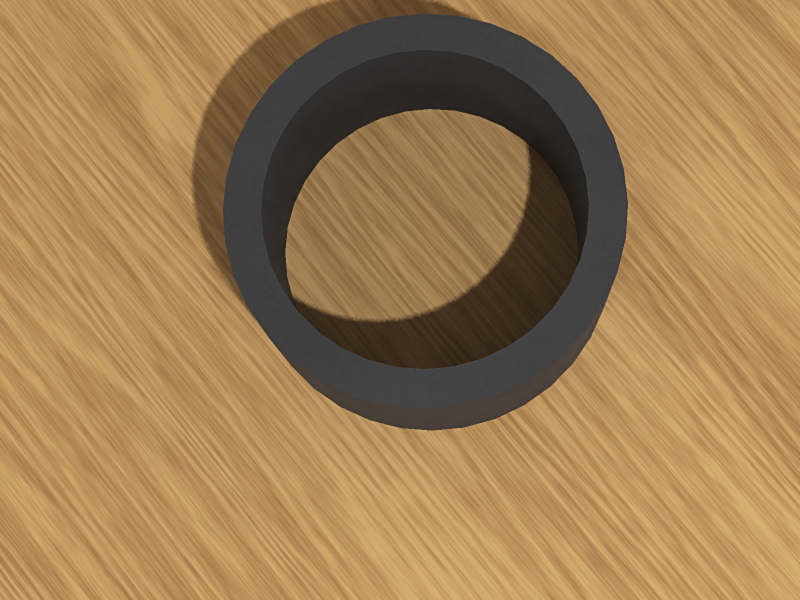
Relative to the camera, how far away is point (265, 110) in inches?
15.72

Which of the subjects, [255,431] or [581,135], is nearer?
[581,135]

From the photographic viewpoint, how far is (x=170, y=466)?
1.423 ft

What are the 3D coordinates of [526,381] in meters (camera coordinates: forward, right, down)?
(0.386, 0.029, 0.019)

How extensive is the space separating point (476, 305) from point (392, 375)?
57 mm

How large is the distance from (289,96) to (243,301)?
0.065 m

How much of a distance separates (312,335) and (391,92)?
75mm

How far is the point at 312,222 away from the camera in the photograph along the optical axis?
44.3cm

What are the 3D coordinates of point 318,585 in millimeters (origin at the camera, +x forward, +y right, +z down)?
(426, -20, 72)

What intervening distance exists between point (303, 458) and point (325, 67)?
101 mm

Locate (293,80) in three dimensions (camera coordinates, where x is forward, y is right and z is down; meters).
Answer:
(0.400, -0.025, -0.052)

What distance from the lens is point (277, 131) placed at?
1.307ft

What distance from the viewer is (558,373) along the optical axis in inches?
16.52

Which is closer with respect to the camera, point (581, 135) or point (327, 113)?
point (581, 135)

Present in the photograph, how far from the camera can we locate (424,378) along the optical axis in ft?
1.266

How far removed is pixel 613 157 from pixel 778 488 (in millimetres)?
97

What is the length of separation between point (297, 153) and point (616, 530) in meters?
0.123

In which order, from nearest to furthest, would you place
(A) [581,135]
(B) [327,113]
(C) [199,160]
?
(A) [581,135], (B) [327,113], (C) [199,160]

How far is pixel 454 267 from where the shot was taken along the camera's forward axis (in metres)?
0.439

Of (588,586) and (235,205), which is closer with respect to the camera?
(235,205)

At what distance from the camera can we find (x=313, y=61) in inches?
15.79

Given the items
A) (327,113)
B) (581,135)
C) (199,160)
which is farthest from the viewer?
(199,160)

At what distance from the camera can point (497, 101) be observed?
426 mm
